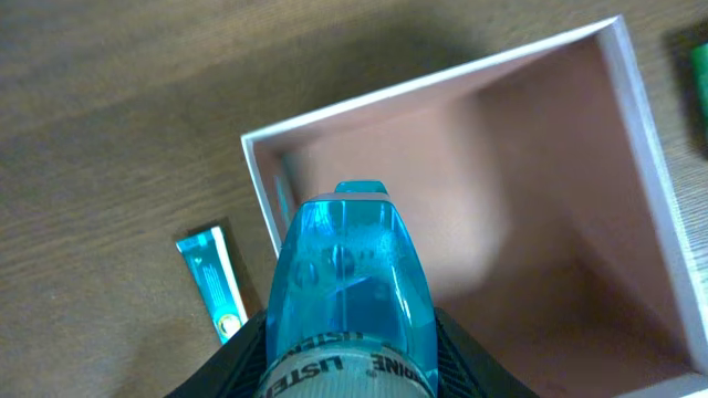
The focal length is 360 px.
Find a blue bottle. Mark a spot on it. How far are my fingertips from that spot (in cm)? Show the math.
Where the fingertips would meet: pixel (351, 326), depth ≈ 9.5 cm
Blue bottle: pixel (350, 285), depth ≈ 7.2 cm
Forward = object depth − fingertip depth = 7.2 − 9.5 = -2.3 cm
Right of the fingertips ≈ 0.0 cm
Down from the fingertips ≈ -1.6 cm
Distance = √(forward² + right² + down²) = √((-2.3)² + 0.0² + (-1.6)²) = 2.8 cm
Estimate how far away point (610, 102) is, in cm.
18.6
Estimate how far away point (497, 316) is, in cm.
26.8
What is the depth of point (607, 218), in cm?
21.9
